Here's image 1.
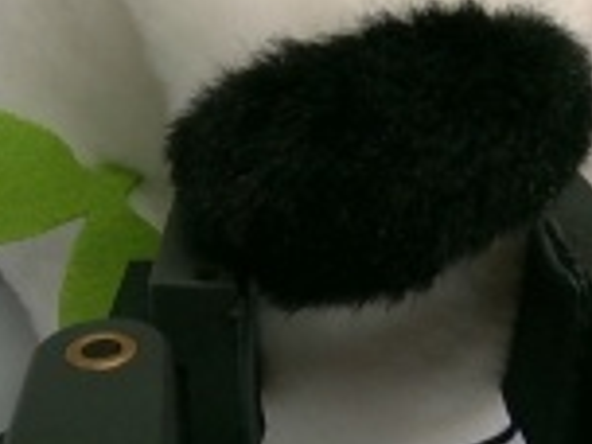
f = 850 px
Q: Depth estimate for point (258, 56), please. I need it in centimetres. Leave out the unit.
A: 9.8
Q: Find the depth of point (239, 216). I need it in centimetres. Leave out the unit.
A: 8.0
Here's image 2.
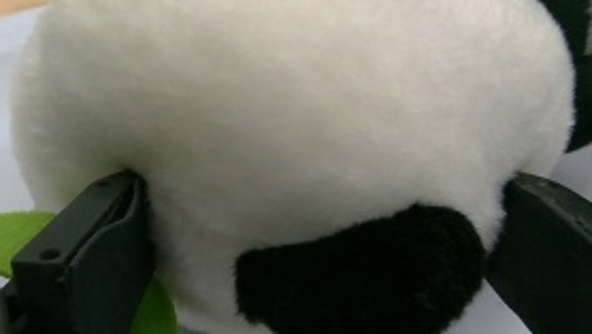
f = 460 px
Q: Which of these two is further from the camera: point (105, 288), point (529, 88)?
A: point (529, 88)
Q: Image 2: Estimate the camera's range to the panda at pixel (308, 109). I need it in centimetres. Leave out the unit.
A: 9.1
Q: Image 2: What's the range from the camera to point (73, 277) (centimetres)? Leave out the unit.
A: 6.5
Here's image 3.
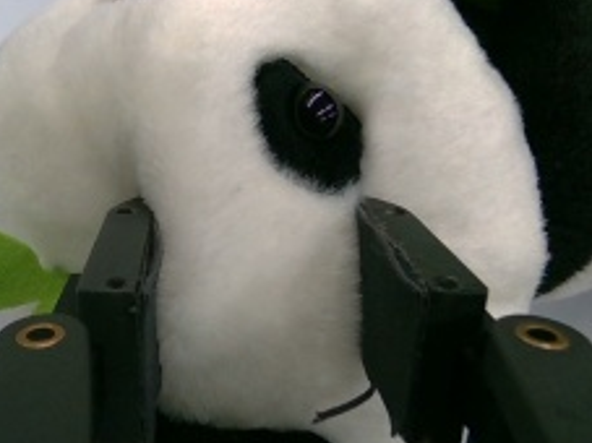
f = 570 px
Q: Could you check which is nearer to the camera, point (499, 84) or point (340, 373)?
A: point (340, 373)
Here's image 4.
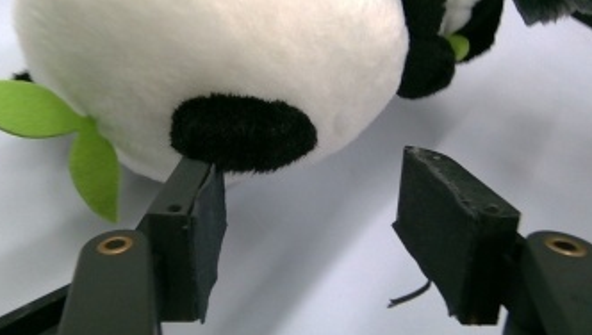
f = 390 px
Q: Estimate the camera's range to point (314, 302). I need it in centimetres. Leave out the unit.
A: 16.7
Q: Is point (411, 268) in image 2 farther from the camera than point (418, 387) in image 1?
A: No
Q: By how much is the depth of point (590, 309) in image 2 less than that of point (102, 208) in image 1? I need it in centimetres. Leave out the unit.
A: 4.4
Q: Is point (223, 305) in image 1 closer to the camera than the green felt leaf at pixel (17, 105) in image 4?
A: Yes
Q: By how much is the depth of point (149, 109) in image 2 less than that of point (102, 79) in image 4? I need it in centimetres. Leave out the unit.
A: 2.2
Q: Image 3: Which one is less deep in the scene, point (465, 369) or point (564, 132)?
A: point (465, 369)
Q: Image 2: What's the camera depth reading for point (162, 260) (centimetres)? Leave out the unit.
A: 9.8
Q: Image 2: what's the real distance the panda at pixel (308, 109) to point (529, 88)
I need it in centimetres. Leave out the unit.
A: 5.1
